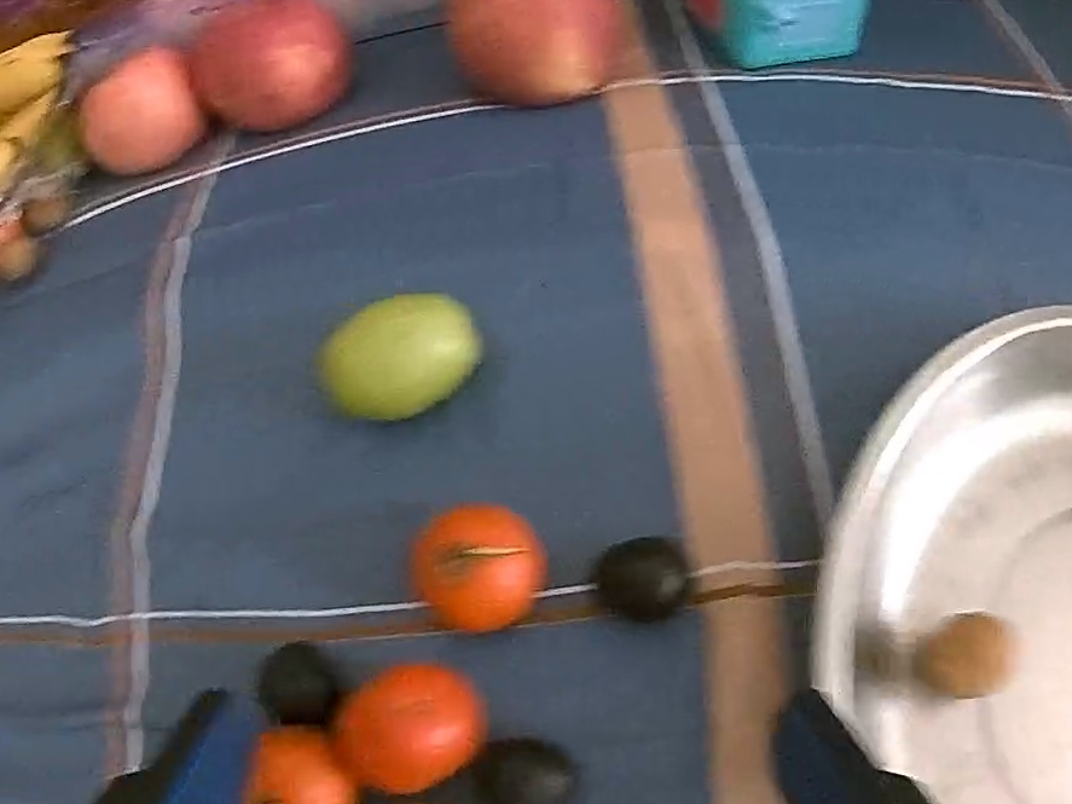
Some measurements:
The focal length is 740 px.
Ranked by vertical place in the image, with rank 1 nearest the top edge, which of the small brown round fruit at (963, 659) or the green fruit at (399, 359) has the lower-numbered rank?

the green fruit

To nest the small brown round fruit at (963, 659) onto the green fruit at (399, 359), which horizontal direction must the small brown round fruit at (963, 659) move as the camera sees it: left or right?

left

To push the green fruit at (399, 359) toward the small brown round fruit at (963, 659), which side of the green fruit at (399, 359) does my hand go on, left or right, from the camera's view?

left

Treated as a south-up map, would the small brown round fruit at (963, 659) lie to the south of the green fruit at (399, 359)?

no

